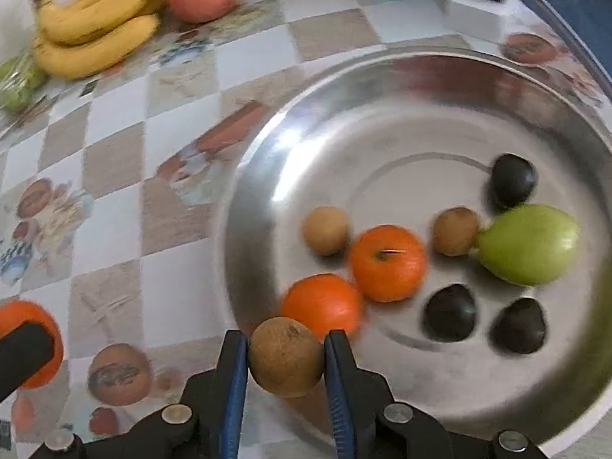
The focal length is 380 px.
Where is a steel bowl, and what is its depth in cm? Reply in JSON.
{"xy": [392, 136], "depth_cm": 22.5}
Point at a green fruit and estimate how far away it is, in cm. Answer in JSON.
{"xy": [531, 243], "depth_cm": 14.7}
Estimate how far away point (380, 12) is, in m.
0.28
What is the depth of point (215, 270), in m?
0.19
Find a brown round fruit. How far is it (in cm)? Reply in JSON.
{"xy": [284, 354], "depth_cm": 11.5}
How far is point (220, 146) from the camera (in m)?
0.26
